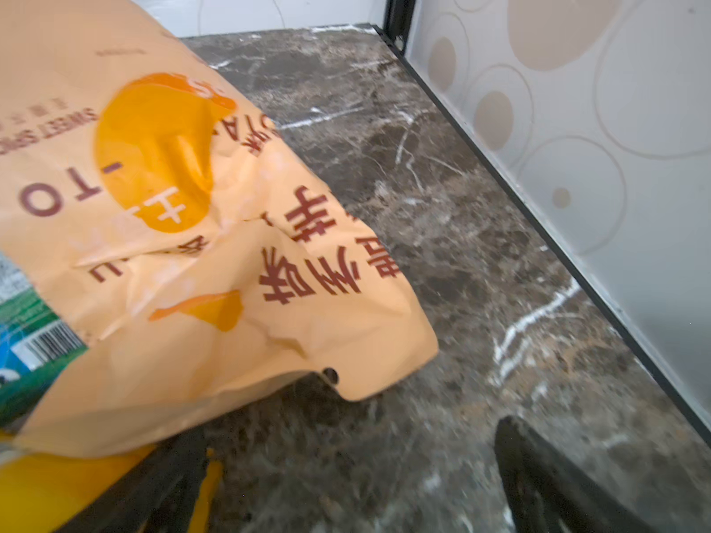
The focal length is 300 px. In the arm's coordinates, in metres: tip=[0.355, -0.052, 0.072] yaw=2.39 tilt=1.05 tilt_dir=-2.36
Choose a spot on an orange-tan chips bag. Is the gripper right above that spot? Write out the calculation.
Orange-tan chips bag: pixel (126, 176)
Spot straight below the gripper: (340, 448)
Error right in the image ≈ -0.094 m
Error up in the image ≈ 0.087 m
Image right, in the arm's axes = (cos(yaw), sin(yaw)) = (cos(2.39), sin(2.39)) = (-0.731, 0.683)
Image up, in the arm's axes = (-sin(yaw), cos(yaw)) = (-0.683, -0.731)
Move = error right · image right + error up · image up = -0.094 · (-0.731, 0.683) + 0.087 · (-0.683, -0.731) = (0.009, -0.128) m
Target = tip + move = (0.355, -0.052) + (0.009, -0.128) = (0.364, -0.180) m
Distance to move = √(0.009² + (-0.128)²) = 0.128 m
Lined up (within 0.02 m)? 0.128 ≥ 0.02, so no
